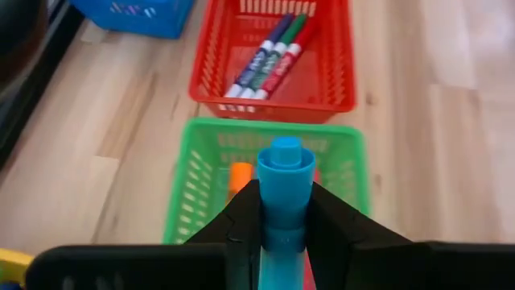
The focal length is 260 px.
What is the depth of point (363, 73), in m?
0.25
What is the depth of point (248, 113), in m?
0.19
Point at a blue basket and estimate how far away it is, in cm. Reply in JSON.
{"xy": [149, 17], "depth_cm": 23.4}
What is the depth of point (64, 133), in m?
0.23
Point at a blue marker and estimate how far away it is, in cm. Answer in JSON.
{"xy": [285, 160], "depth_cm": 8.0}
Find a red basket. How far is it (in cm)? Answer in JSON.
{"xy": [314, 95], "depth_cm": 23.7}
